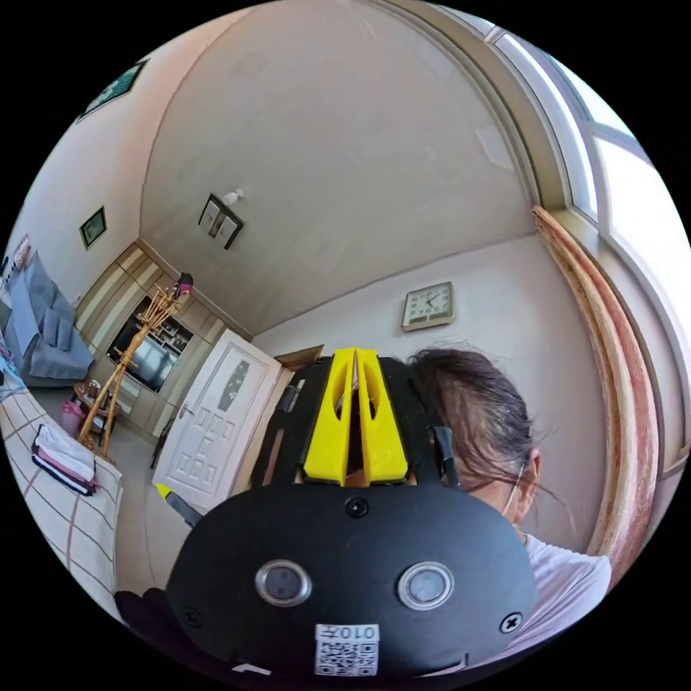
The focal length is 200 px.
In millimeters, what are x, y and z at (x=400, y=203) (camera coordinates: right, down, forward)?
(401, -1144, 1269)

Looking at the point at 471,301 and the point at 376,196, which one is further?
the point at 376,196

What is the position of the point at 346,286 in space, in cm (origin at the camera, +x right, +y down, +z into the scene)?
(-1.5, -72.8, 214.6)

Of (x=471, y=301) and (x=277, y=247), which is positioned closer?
(x=471, y=301)

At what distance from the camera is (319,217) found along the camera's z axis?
1.536 metres

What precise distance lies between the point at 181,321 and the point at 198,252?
130.5cm

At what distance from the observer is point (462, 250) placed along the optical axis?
1414 millimetres

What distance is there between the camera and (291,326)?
107.34 inches

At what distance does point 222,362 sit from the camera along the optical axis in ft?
6.644

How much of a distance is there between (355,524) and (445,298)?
1.359 meters

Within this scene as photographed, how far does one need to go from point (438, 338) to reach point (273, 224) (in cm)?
181.7

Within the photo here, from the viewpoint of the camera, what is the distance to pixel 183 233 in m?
1.910

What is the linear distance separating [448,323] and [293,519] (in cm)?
124.6

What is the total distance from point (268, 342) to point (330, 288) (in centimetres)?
138.1

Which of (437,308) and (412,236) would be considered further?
(412,236)

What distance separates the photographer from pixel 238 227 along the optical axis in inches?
68.99

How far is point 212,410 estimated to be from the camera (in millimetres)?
1866

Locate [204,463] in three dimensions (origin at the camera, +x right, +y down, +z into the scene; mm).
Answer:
(-1559, 1193, 1674)

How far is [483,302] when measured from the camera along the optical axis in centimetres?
103.0

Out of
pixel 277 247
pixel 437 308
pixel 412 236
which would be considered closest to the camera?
pixel 437 308

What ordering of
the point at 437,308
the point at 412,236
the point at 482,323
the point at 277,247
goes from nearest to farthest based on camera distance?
the point at 482,323 → the point at 437,308 → the point at 412,236 → the point at 277,247

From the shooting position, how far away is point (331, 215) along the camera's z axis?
1.501m

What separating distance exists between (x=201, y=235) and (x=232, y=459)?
108.61 inches
